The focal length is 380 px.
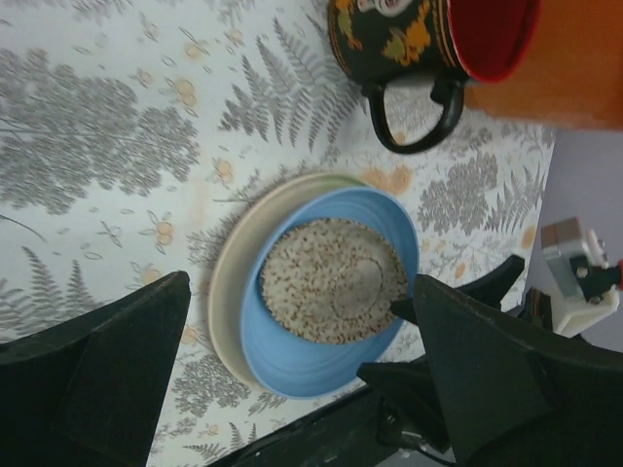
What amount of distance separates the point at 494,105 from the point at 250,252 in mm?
284

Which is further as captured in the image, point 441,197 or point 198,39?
point 441,197

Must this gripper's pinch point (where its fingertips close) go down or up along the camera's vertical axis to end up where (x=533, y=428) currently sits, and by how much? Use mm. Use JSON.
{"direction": "down", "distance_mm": 19}

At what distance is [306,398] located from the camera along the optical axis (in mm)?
338

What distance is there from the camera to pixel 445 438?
0.857 ft

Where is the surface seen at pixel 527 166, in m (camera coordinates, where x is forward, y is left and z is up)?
(0.530, -0.313, 0.098)

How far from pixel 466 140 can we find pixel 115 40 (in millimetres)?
367

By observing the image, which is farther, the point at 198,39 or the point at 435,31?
the point at 198,39

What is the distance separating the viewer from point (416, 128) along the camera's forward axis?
383 millimetres

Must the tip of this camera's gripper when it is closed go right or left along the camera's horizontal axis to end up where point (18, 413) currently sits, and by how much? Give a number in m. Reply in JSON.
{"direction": "left", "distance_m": 0.046}

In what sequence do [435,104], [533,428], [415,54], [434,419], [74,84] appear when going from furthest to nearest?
1. [435,104]
2. [434,419]
3. [415,54]
4. [74,84]
5. [533,428]

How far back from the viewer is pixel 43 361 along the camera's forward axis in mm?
68

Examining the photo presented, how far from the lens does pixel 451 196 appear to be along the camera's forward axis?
44.8cm

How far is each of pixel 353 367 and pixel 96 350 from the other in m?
0.33

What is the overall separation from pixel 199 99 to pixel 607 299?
0.28 metres

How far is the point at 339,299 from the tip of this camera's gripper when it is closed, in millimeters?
216

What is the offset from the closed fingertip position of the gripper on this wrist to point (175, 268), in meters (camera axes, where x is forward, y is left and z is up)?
(0.131, 0.093, -0.005)

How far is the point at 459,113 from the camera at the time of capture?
0.25 m

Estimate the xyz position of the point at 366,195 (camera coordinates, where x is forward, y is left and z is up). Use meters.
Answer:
(0.330, -0.054, 0.036)

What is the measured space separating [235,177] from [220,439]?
0.788 feet

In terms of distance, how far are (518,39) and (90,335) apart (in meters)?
0.32

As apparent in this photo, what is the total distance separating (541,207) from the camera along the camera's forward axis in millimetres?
628

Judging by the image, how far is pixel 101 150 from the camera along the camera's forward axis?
23.3 centimetres

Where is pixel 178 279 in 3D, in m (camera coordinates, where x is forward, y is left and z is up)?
(0.140, 0.046, -0.016)

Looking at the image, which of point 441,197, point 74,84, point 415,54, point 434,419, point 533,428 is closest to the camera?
point 533,428

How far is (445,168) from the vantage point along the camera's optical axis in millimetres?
428
